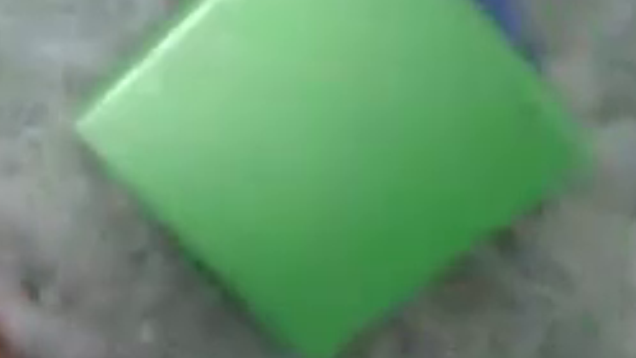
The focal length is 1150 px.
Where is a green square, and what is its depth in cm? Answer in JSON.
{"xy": [333, 126], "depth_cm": 10.8}
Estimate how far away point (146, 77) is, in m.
0.11
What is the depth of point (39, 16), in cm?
12.1
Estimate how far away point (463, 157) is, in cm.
10.8
